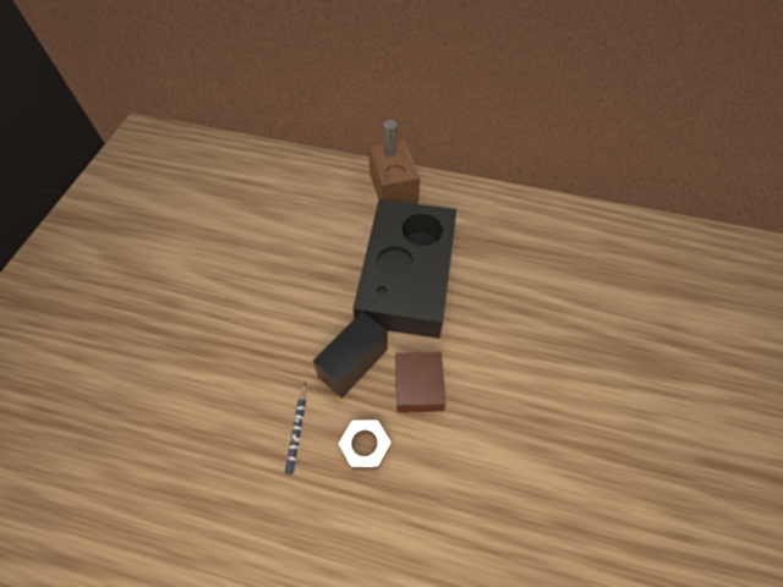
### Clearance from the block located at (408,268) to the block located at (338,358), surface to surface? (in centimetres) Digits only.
0.4

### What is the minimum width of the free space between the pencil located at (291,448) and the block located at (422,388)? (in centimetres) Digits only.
8.6

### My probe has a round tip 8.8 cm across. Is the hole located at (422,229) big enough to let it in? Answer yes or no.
No.

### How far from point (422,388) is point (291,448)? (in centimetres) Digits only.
13.0

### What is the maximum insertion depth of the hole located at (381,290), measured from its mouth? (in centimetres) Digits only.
0.5

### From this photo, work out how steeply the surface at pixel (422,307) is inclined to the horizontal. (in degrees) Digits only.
0

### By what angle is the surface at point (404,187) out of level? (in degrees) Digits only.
89

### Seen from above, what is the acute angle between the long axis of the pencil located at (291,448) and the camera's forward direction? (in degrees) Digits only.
4

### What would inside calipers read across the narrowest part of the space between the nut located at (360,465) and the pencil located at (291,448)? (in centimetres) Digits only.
3.9

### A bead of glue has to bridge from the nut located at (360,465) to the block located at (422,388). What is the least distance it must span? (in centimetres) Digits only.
2.3

